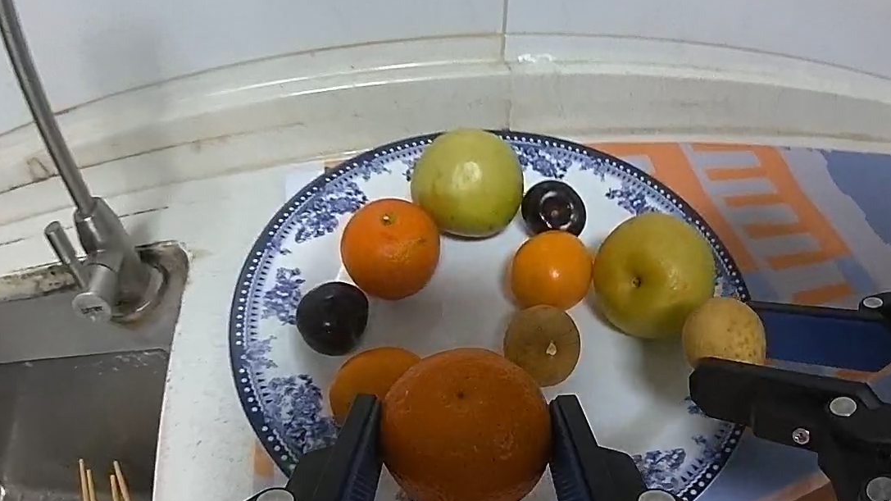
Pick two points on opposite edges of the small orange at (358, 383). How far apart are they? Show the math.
True size ≈ 3.0 cm
Opposite edges: (331, 411), (397, 347)
Apparent size = sqrt((397 - 331)^2 + (411 - 347)^2) = 92 px
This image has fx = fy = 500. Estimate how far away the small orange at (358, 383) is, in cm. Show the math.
Depth = focal length * true size / apparent size = 500 * 3.0 / 92 = 16.3 cm
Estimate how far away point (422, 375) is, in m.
0.106
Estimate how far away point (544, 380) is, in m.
0.170
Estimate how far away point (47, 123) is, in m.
0.146
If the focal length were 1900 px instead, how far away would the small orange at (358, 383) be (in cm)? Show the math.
Depth = focal length * true size / apparent size = 1900 * 3.0 / 92 = 62.0 cm
